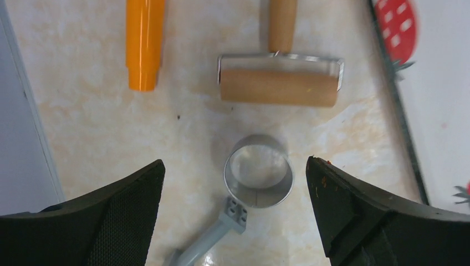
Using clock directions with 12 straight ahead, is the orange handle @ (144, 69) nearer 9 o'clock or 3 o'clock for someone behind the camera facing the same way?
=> 9 o'clock
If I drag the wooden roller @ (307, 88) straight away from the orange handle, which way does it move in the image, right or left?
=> right
